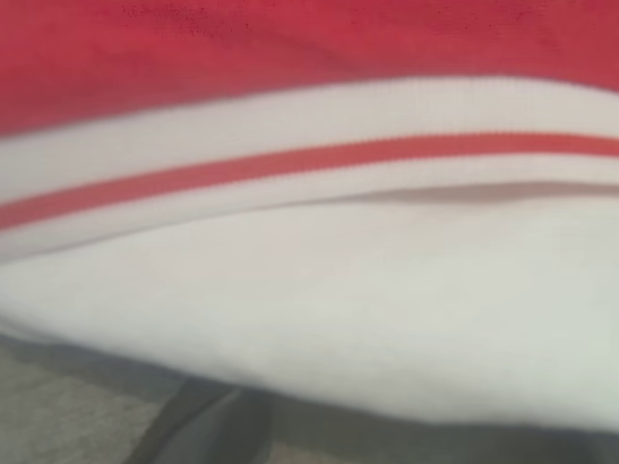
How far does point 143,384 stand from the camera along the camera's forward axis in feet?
0.32

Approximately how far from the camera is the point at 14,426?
0.317 ft

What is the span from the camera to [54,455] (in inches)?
3.75

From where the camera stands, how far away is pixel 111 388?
100 mm

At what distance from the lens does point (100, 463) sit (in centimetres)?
9.5

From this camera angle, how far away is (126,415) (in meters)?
0.10

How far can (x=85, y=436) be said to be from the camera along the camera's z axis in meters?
0.10
